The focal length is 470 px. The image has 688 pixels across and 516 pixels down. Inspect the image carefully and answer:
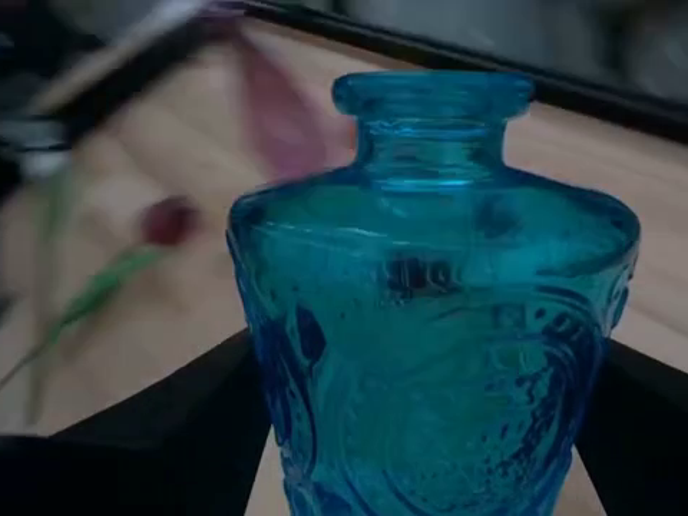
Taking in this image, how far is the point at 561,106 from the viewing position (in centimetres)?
35.2

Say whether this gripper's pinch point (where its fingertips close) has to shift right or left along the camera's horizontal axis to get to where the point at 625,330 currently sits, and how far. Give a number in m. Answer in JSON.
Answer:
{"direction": "right", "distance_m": 0.137}

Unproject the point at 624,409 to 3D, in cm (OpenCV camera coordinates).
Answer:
(4.7, 2.5, 7.5)

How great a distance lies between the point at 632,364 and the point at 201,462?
0.072 m

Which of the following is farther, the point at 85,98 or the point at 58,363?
the point at 85,98

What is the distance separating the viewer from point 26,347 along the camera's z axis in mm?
383

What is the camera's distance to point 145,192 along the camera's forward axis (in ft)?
1.491

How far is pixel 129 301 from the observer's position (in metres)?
0.376

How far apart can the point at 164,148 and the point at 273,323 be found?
1.516ft

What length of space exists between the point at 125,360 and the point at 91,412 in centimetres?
3.9

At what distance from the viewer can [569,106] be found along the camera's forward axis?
347 millimetres

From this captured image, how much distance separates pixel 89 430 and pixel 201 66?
585 mm

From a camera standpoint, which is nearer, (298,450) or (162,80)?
(298,450)

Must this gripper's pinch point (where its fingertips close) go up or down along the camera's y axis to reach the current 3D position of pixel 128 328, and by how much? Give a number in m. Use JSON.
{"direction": "down", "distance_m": 0.035}

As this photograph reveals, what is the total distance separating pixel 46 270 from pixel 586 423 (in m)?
0.469

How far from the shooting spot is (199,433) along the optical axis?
6.8cm

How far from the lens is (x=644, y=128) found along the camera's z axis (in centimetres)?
31.4

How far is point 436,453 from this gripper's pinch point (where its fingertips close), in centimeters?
3.5

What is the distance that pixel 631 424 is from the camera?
0.239 ft

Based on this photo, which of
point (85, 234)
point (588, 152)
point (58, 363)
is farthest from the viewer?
point (85, 234)

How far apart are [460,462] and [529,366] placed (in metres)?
0.020

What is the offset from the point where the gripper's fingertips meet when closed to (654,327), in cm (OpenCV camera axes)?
(15.1, 1.9, 13.2)

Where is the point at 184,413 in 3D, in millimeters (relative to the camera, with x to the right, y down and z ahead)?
(-22, 21, 65)

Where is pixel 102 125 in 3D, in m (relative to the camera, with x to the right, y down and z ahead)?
(-0.280, -0.154, 0.557)

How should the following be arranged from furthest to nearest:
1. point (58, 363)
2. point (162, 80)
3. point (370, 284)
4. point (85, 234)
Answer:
point (162, 80)
point (85, 234)
point (58, 363)
point (370, 284)

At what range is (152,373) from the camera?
0.329 metres

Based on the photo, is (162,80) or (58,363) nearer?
(58,363)
